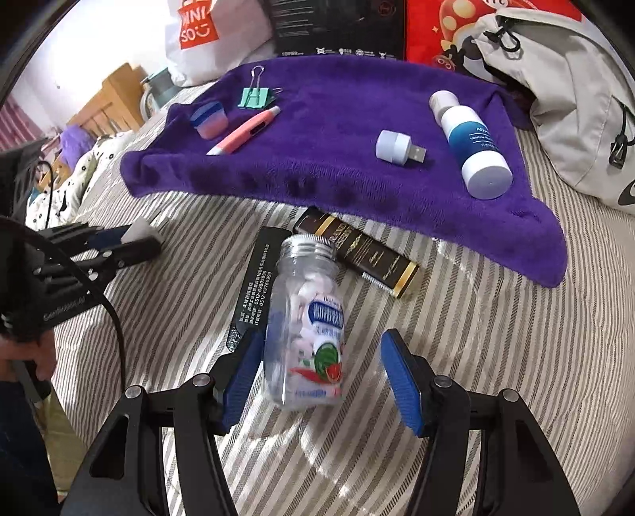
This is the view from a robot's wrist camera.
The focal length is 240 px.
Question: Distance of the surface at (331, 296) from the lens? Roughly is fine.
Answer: 11 centimeters

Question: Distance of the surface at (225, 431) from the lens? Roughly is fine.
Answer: 6 centimeters

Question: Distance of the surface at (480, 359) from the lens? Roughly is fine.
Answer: 11 centimeters

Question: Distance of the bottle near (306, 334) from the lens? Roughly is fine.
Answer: 10 centimeters

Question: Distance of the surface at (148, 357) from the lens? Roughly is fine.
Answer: 13 centimeters

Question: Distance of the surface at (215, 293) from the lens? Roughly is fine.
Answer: 15 centimeters

